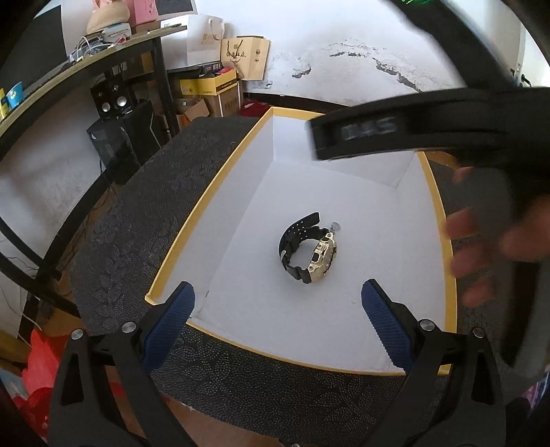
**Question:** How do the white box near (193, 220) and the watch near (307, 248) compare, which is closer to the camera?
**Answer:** white box

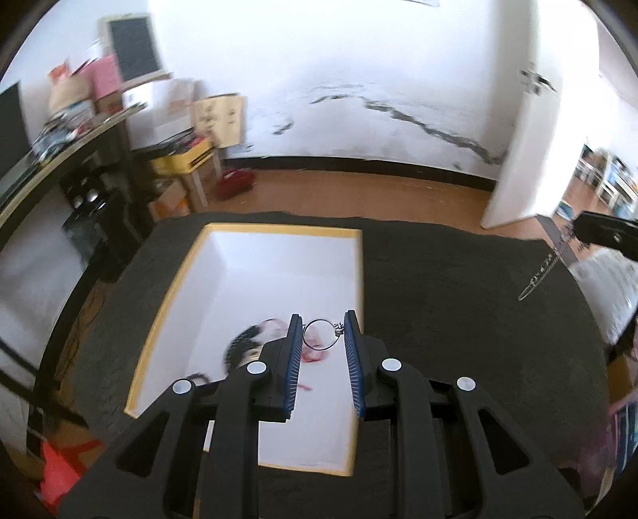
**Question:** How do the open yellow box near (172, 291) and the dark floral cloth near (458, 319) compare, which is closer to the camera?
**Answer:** open yellow box

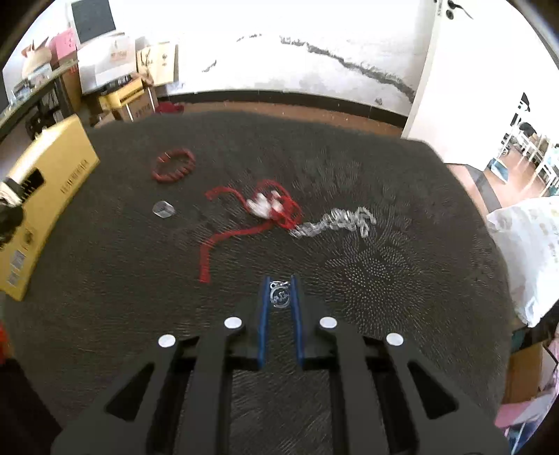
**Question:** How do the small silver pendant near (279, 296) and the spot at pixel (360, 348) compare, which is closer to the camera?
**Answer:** spot at pixel (360, 348)

